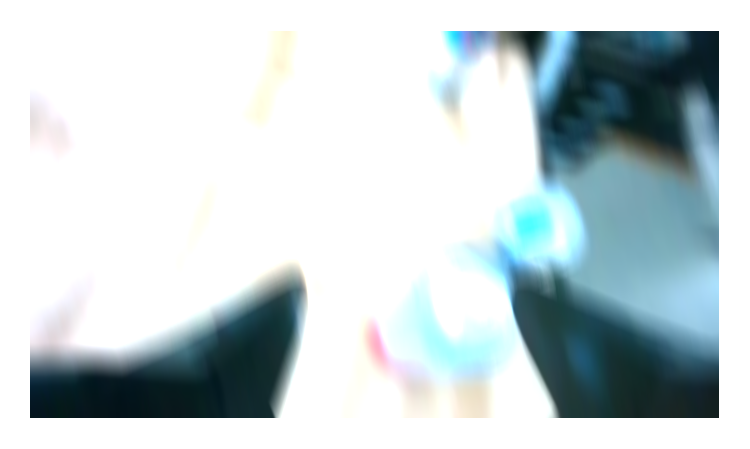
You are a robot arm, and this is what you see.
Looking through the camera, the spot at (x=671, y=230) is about 68.0 inches away.
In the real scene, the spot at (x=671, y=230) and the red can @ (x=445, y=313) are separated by 83.3 inches, point to point.
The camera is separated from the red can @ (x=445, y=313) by 6.9 inches.
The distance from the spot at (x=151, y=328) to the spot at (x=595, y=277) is 65.1 inches.
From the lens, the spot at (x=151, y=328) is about 9.6 inches away.
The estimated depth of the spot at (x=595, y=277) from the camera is 58.2 inches.
